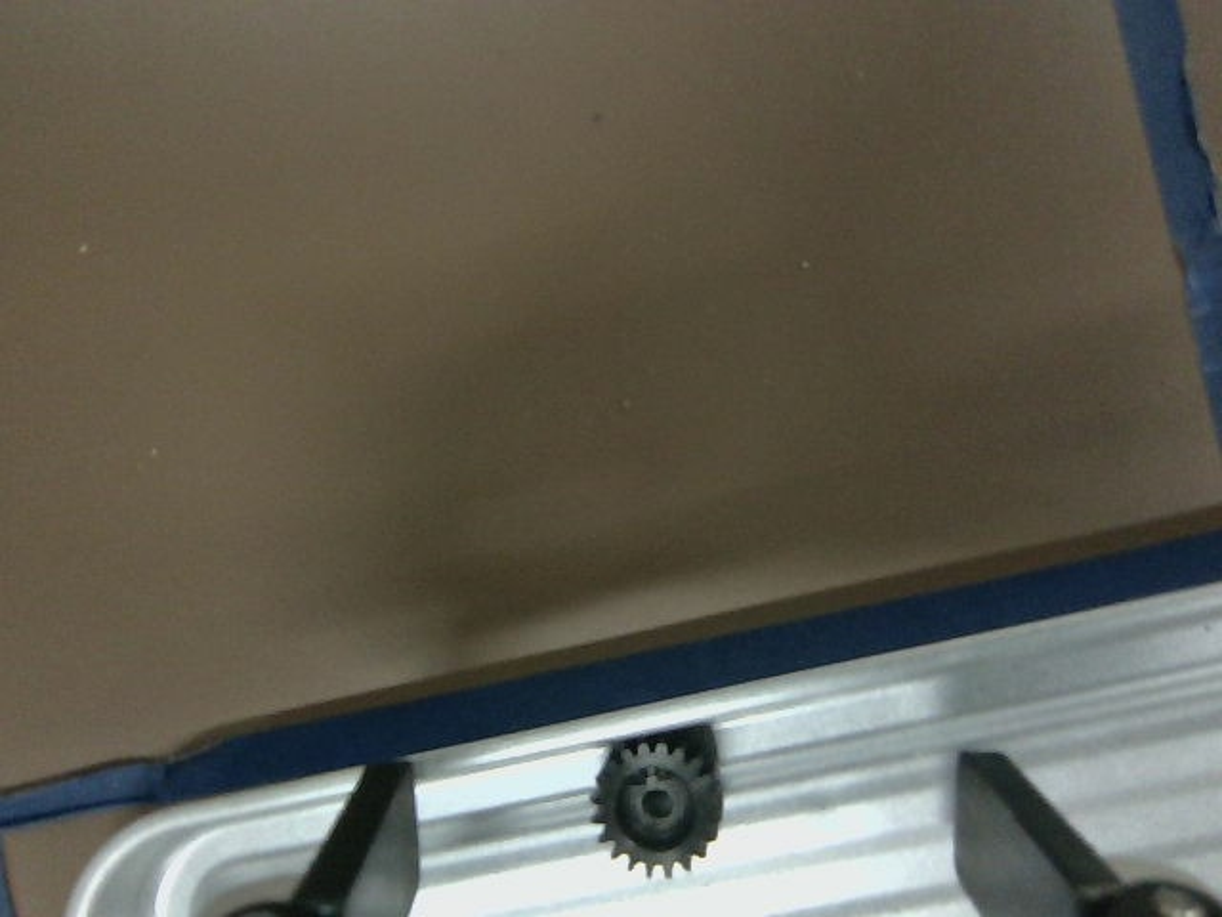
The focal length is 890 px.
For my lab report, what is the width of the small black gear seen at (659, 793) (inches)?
0.8 inches
